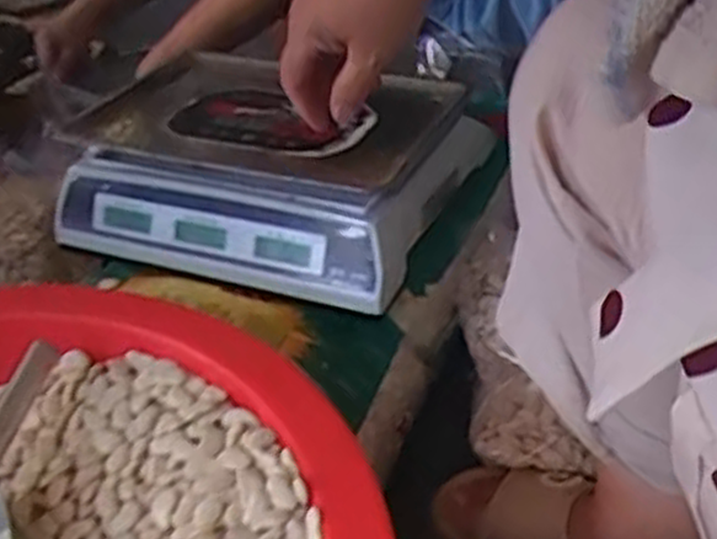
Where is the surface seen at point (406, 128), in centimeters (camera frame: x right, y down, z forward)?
(4.3, -12.6, 80.6)

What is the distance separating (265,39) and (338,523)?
0.627 m

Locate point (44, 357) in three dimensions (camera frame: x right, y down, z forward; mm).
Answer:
(-228, 64, 647)

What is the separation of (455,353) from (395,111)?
248mm

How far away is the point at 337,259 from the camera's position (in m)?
0.736

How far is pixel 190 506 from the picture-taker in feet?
1.778

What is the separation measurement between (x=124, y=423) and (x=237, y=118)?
1.098 feet

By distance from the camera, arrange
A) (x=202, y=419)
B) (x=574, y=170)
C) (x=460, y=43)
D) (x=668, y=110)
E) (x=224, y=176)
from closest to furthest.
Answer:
1. (x=668, y=110)
2. (x=574, y=170)
3. (x=202, y=419)
4. (x=224, y=176)
5. (x=460, y=43)

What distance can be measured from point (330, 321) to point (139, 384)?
185 millimetres

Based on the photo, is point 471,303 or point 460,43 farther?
point 460,43

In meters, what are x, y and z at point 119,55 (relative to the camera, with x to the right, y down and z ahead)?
(-0.338, -0.302, 1.272)

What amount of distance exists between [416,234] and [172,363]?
258mm

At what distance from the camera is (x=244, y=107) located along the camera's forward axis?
84.4cm

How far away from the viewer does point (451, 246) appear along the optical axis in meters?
0.906

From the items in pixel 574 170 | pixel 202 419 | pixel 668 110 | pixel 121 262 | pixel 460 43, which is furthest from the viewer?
pixel 460 43

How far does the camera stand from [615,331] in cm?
27.0

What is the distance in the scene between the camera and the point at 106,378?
2.113ft

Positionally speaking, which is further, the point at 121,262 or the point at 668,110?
the point at 121,262

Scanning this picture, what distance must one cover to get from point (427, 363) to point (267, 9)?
432 millimetres

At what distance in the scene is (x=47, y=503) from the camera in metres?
0.589

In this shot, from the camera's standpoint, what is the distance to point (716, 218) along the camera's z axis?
0.877 ft

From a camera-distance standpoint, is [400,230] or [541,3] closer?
[400,230]

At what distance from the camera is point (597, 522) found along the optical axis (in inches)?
26.09
